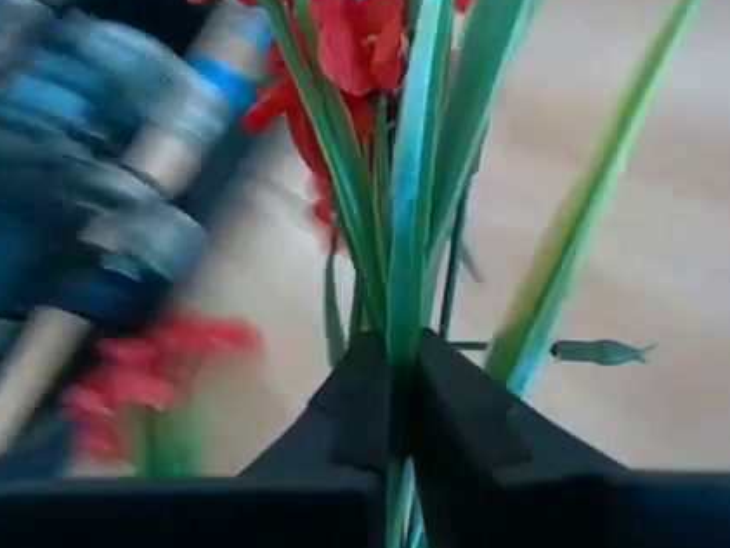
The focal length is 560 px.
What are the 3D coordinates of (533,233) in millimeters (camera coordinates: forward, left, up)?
(318, -93, 23)

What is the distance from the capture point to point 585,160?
1.043 ft

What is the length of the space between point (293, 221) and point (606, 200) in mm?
237

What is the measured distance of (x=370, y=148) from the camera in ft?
0.378

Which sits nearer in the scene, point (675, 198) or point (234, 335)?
point (675, 198)

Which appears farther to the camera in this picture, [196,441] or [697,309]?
[196,441]

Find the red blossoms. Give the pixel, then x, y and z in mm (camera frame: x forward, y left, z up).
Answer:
(358, 28), at (113, 1, 50)

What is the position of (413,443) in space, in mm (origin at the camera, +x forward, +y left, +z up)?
(93, -8, -27)

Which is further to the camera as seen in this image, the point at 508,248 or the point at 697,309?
the point at 508,248

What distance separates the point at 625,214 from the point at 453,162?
217mm

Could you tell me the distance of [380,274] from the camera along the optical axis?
112mm

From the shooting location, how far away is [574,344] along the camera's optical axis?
27.8 cm

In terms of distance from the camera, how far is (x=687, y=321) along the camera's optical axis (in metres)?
0.254

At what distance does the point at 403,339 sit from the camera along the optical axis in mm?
95

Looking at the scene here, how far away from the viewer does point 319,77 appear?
0.376 feet

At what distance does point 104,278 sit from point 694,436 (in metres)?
0.379

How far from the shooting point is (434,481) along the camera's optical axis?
8.2 centimetres
